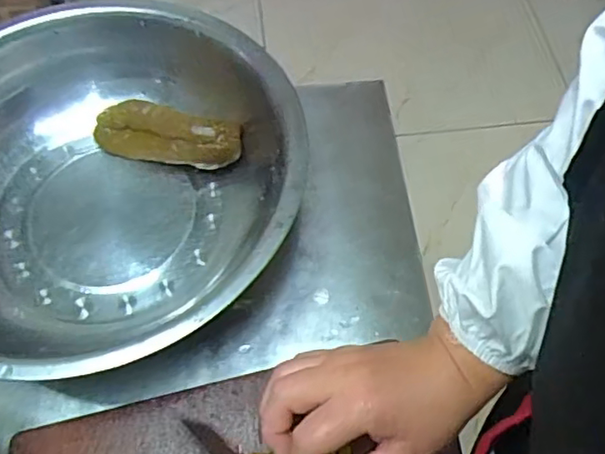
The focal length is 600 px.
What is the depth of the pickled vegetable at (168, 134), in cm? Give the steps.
Edge pixels: (96, 122), (241, 151)
Actual span ≈ 13.2 cm
Span in pixels = sqrt((241 - 96)^2 + (151 - 122)^2) = 148 px
Distance from the camera = focal length * actual span / span in pixels = 600 * 13.2 / 148 = 53.5 cm
